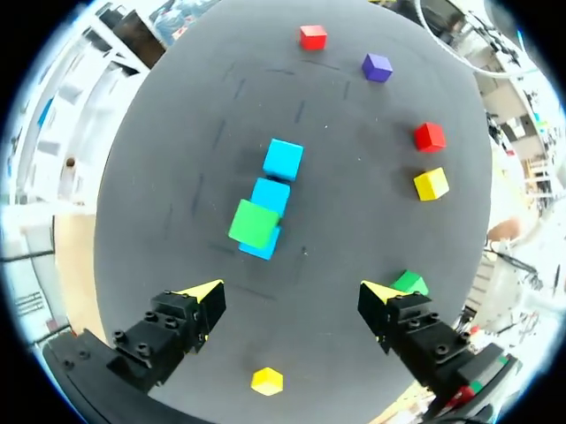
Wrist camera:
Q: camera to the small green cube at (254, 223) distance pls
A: It's roughly 0.134 meters from the lens.
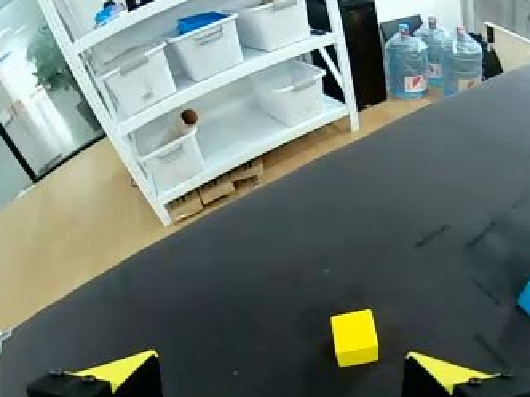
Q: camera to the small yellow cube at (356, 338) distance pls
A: It's roughly 0.219 meters from the lens.
